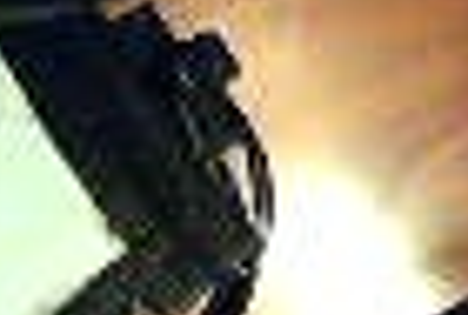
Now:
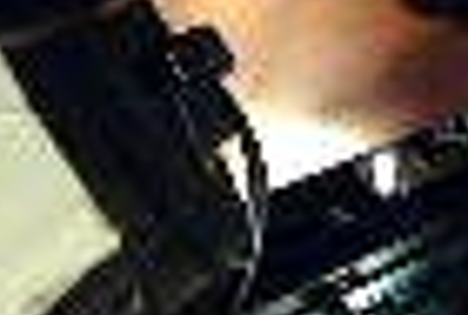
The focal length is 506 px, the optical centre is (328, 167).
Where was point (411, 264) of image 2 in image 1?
out of view
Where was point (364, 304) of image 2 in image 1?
out of view
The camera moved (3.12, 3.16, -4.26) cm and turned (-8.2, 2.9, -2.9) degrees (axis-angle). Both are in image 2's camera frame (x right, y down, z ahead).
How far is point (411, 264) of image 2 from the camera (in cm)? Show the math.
Match in image 1: out of view, so can't triangulate
Depth ≈ 38.7 cm
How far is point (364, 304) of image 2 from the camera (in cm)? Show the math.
Match in image 1: out of view, so can't triangulate
Depth ≈ 38.6 cm
